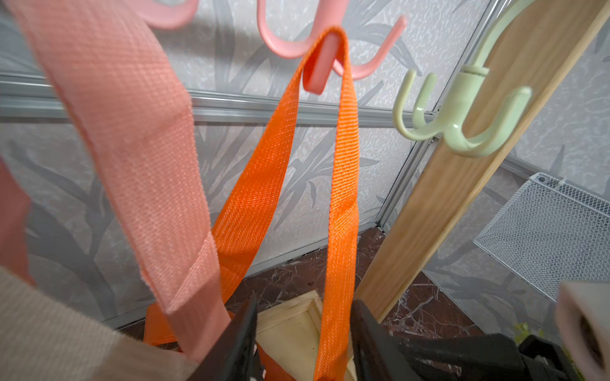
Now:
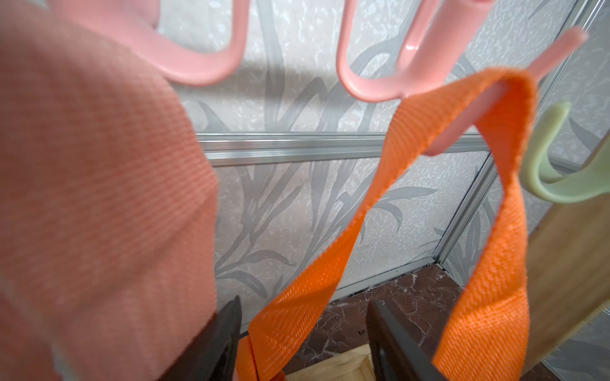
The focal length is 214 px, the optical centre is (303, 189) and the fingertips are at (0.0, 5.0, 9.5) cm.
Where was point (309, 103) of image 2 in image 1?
[260, 67]
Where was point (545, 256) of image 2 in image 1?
[425, 191]
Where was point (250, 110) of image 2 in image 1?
[199, 68]
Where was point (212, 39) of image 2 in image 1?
out of view
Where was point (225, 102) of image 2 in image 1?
[172, 56]
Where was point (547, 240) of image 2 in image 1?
[427, 180]
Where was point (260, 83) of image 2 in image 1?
[210, 41]
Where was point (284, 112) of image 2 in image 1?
[235, 74]
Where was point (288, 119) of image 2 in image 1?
[240, 82]
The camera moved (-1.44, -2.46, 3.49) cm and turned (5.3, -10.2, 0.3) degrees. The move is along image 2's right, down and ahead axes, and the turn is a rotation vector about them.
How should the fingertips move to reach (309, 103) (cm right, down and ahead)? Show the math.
Same point in image 1: (260, 67)
Lens distortion: small
With the camera's turn undone = (260, 67) rotated by (-5.3, 10.2, -0.3) degrees = (299, 94)
Shift in x = 299 − 309 = -10 px
Pixels from centre = 299 − 303 = -4 px
Depth = (focal length × move right − pixels from centre × move ahead) ÷ shift = (214 × (-1.44) − (-4) × 3.49) ÷ (-10) = (-308.16 − (-13.96)) ÷ (-10) = -294.2 ÷ (-10) = 29.4 cm
Right of the camera ≈ 0.8 cm
Down from the camera ≈ -11.1 cm
Offset = (right, down, depth) − fingertips = (0.8, -11.1, 29.4) − (0.0, 5.0, 9.5) = (0.8, -16.1, 19.9) cm
Would closing now pinch that exact spot? no
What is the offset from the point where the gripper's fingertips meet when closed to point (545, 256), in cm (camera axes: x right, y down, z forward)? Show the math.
Same point in image 1: (425, 191)
Lens distortion: small
With the camera's turn undone = (425, 191) rotated by (-5.3, 10.2, -0.3) degrees = (483, 212)
Shift in x = 483 − 545 = -62 px
Pixels from centre = 483 − 303 = 180 px
Depth = (focal length × move right − pixels from centre × move ahead) ÷ shift = (214 × (-1.44) − 180 × 3.49) ÷ (-62) = (-308.16 − 628.2) ÷ (-62) = -936.36 ÷ (-62) = 15.1 cm
Right of the camera ≈ 17.1 cm
Down from the camera ≈ 4.4 cm
Offset = (right, down, depth) − fingertips = (17.1, 4.4, 15.1) − (0.0, 5.0, 9.5) = (17.1, -0.6, 5.6) cm
Would closing now pinch that exact spot? no
